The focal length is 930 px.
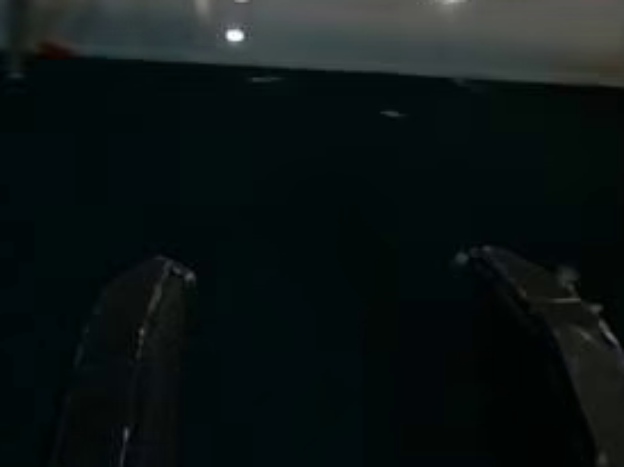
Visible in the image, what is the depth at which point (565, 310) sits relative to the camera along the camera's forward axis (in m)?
0.09

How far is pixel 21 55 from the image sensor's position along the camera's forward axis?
132.4 centimetres

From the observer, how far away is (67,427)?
0.255 ft

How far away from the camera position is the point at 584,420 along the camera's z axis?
0.256 feet

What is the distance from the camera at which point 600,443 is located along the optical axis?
0.08 m
